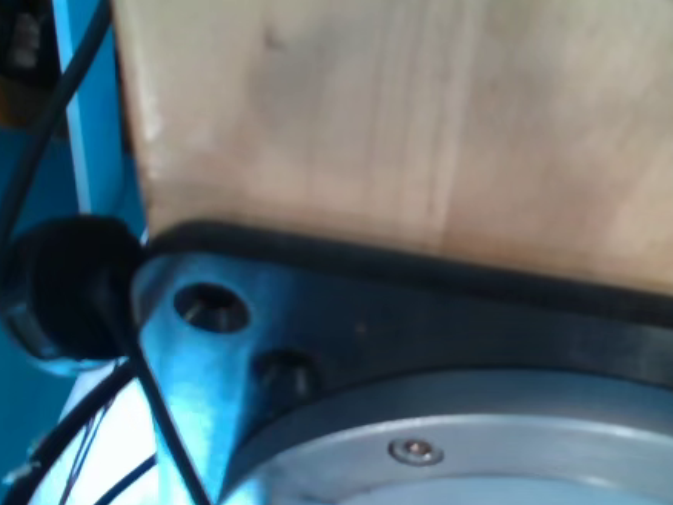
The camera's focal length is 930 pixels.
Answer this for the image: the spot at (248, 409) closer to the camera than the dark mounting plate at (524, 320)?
no
